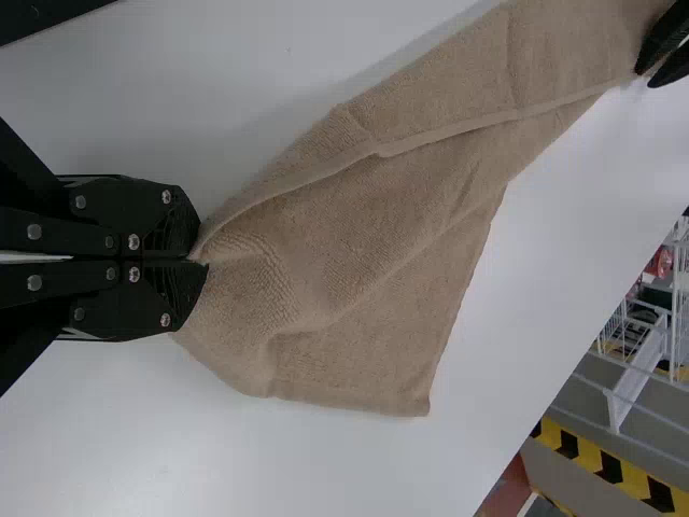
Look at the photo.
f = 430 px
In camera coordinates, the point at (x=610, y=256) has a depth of 61 centimetres.
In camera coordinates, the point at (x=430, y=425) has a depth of 42 centimetres.
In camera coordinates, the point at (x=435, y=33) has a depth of 34 centimetres.
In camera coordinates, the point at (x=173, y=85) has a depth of 24 centimetres.
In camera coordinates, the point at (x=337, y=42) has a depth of 29 centimetres.
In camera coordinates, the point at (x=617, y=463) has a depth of 188 centimetres.
